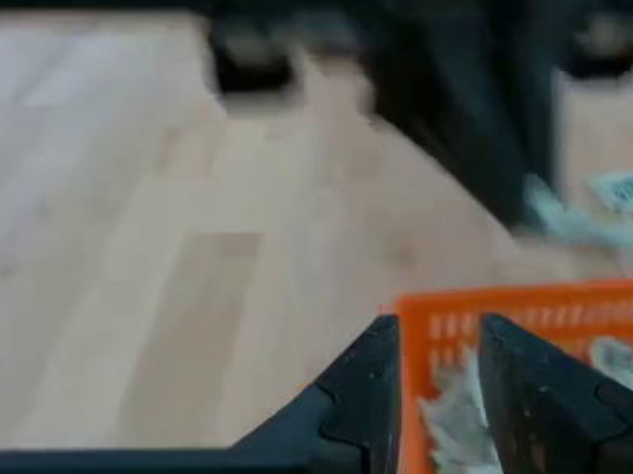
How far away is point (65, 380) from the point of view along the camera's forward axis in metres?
0.283

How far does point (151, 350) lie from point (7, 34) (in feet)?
1.358

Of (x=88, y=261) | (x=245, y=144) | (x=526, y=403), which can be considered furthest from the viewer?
(x=245, y=144)

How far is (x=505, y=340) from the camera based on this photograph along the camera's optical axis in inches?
3.43

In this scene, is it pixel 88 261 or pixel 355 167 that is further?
pixel 355 167

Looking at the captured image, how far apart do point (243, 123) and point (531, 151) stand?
0.936ft

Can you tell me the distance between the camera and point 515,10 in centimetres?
17.0

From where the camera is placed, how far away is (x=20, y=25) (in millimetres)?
552

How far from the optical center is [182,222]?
13.66 inches

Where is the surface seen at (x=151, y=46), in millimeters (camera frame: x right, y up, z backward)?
(-148, 174, -500)

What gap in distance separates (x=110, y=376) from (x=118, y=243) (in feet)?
0.302

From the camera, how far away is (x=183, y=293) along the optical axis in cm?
30.9

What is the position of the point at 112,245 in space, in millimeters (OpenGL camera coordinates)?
(-124, -5, -341)

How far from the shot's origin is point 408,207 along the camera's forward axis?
1.084 ft

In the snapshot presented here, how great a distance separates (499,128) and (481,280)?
0.486 ft

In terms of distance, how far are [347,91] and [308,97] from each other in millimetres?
32

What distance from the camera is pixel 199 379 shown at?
272 mm

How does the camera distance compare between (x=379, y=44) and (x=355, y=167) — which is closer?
(x=379, y=44)

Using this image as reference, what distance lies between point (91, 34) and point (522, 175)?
0.495 m

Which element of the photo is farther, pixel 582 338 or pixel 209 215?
pixel 209 215

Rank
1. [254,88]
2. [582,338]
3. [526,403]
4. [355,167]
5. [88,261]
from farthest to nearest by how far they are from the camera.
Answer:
1. [355,167]
2. [88,261]
3. [582,338]
4. [254,88]
5. [526,403]

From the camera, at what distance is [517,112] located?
0.162 metres

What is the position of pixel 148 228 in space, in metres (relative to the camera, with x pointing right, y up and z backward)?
(-0.104, 0.005, -0.346)
